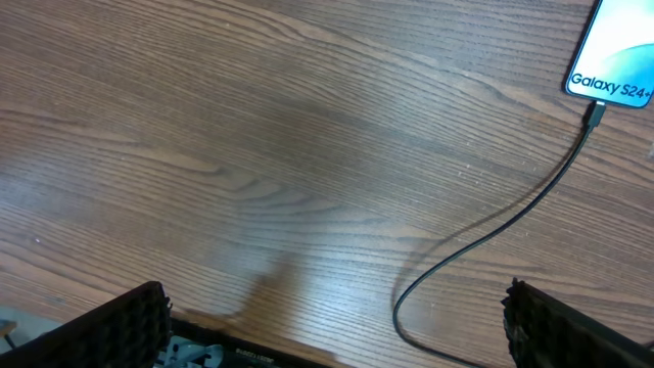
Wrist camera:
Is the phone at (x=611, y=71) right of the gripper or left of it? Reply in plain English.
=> Right.
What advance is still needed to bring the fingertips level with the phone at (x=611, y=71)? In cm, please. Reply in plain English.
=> 24.0 centimetres ahead.
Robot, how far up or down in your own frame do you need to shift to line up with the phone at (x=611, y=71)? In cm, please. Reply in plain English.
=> Roughly 3.4 centimetres up.
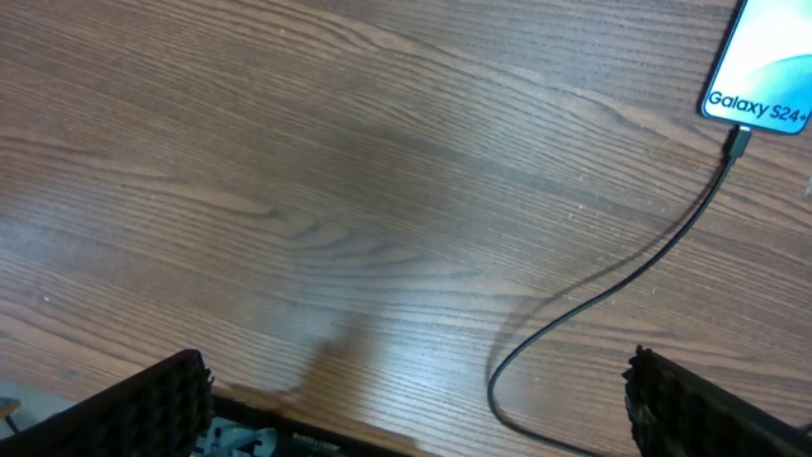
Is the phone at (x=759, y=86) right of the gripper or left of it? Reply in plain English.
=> Right.
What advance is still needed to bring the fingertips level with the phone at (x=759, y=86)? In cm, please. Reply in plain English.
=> 24.1 centimetres ahead.
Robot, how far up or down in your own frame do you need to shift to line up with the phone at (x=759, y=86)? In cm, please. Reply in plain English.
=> Roughly 3.5 centimetres up.
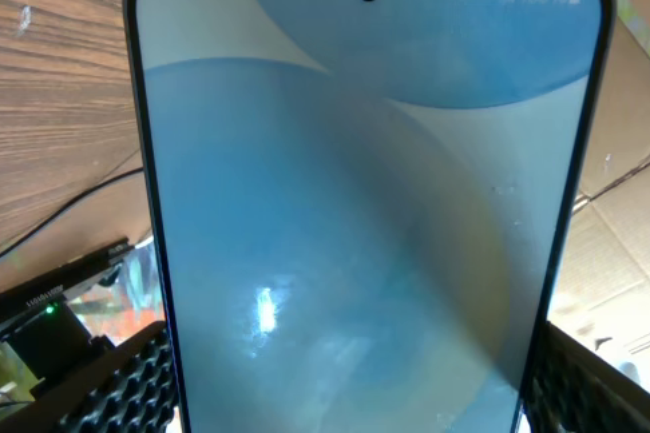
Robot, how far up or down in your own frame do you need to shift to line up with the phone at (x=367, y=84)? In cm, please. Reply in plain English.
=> Roughly 5.6 centimetres up.
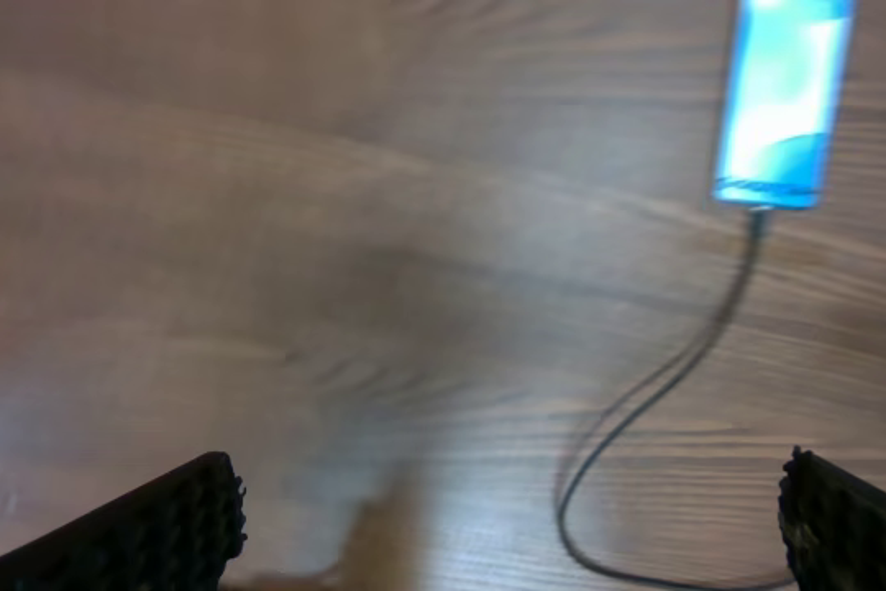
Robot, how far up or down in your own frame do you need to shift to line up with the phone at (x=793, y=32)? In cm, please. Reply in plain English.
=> Roughly 7.6 centimetres up.
